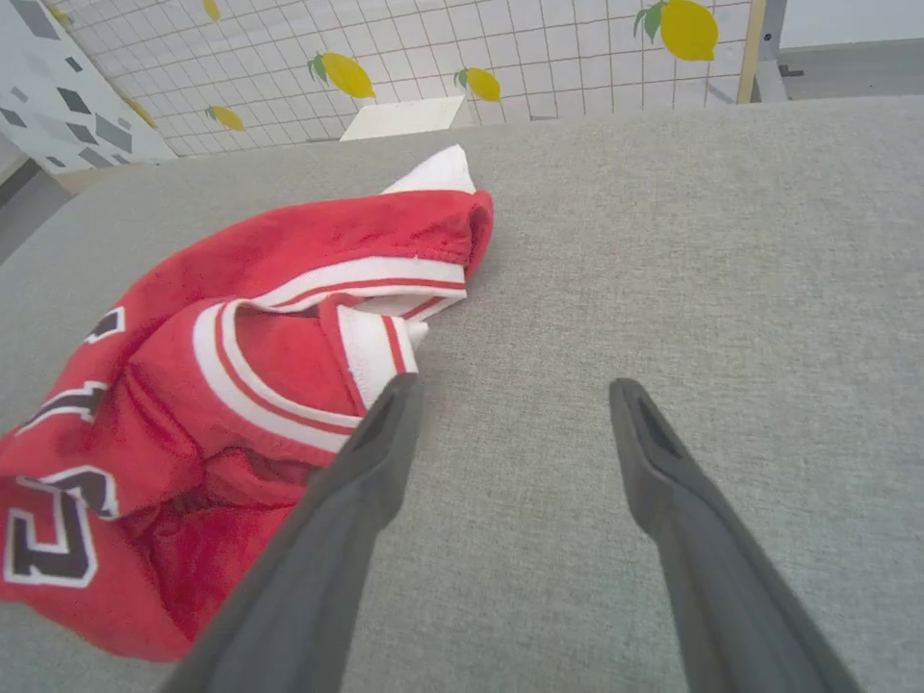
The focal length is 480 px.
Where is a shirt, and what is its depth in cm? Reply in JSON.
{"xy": [170, 385], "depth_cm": 15.9}
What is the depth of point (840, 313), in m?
0.198
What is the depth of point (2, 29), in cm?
91.8
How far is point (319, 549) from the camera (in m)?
0.065
